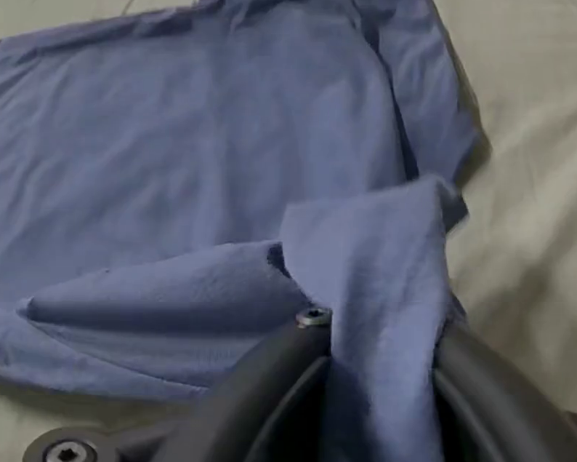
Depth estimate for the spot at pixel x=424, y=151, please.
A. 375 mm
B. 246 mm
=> B.
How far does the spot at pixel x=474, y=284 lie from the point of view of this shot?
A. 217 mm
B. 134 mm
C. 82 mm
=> A.
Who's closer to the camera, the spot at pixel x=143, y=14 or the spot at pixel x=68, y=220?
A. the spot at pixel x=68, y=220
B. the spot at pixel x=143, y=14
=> A.
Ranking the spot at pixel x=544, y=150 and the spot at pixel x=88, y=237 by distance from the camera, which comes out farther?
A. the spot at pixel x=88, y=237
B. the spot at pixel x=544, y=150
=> A.
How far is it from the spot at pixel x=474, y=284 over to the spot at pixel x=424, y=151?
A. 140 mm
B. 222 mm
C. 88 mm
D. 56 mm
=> C.
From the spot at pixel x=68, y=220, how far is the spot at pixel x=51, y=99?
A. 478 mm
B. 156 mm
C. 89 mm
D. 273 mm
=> B.
